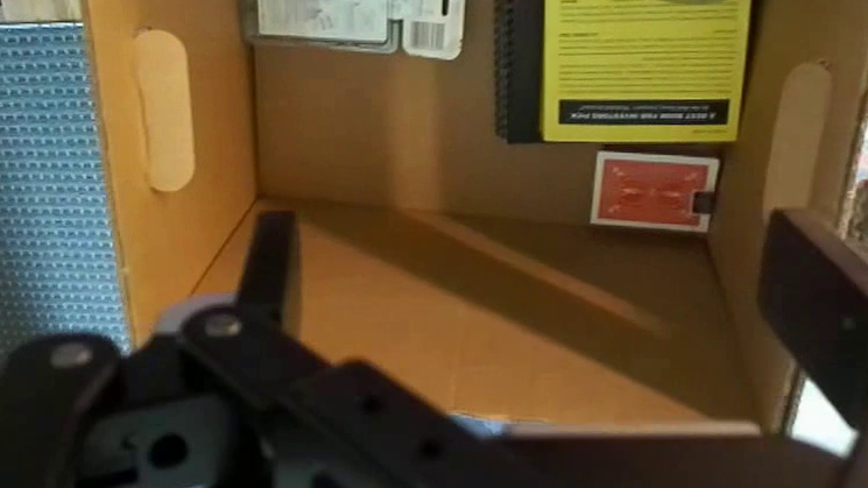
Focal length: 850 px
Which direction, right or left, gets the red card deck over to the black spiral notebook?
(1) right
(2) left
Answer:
2
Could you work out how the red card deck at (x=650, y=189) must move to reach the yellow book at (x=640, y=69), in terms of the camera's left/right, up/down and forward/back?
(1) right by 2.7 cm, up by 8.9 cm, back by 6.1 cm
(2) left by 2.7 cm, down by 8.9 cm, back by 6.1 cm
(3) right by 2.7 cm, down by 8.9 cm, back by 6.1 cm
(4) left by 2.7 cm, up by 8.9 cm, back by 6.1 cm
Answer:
4
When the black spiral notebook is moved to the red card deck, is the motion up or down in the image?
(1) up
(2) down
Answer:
2
